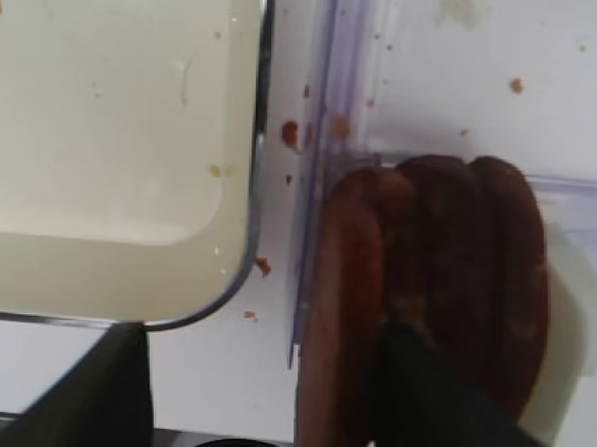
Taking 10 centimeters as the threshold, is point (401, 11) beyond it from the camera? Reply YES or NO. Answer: YES
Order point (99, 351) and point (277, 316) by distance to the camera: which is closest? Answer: Point (99, 351)
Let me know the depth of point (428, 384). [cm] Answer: 9.6 centimeters
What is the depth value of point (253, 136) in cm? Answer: 15.3 centimeters
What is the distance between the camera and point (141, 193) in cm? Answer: 17.9 centimeters
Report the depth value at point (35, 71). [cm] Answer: 16.2 centimeters
